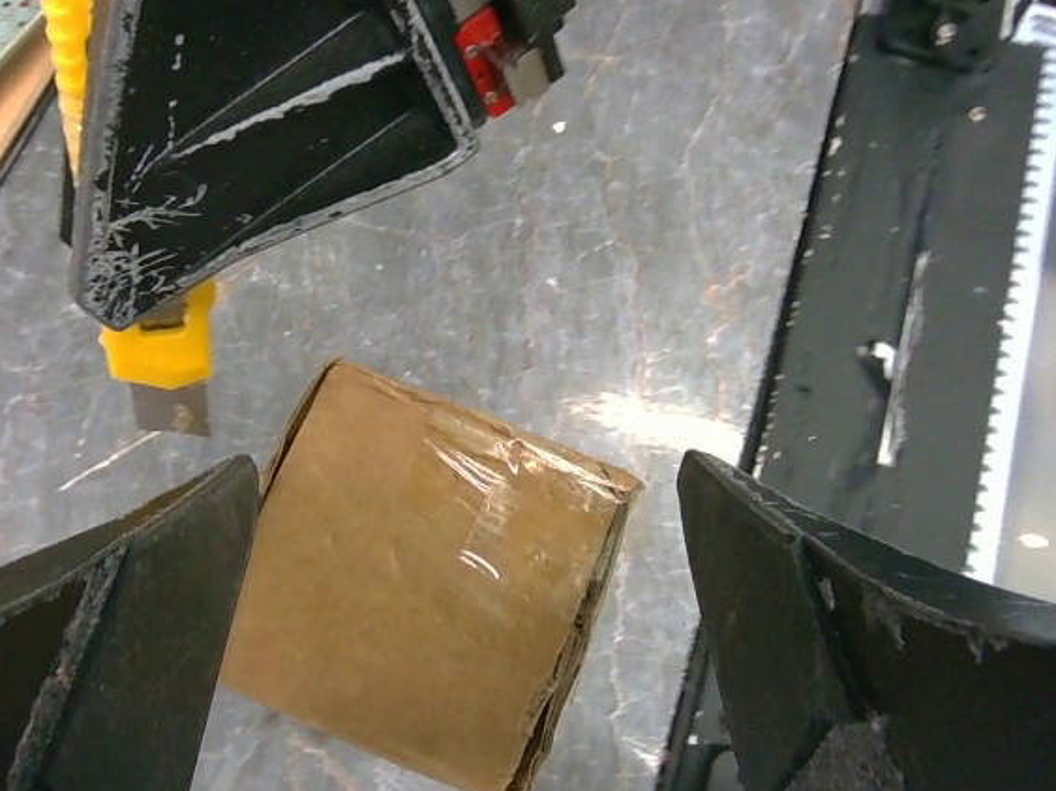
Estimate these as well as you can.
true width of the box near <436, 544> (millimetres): 69
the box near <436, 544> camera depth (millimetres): 148
